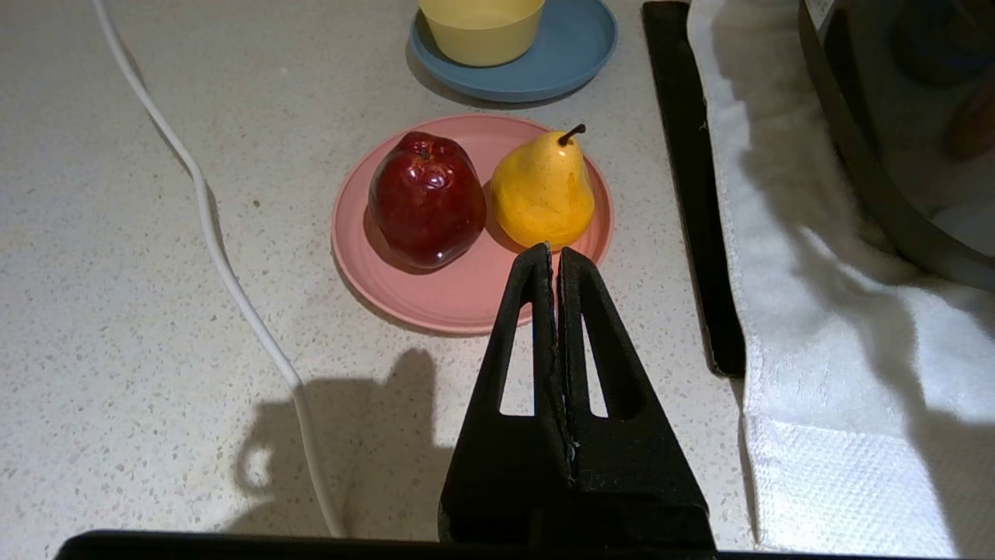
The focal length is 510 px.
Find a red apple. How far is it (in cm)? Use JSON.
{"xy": [426, 193], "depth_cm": 29.7}
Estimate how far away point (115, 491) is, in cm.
28.5
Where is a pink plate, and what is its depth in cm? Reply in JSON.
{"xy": [447, 298], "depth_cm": 34.4}
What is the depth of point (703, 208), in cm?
40.0
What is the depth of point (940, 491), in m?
0.278
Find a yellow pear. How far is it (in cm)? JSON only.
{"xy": [540, 185], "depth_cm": 31.4}
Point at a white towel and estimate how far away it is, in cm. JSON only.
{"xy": [868, 401], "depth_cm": 30.2}
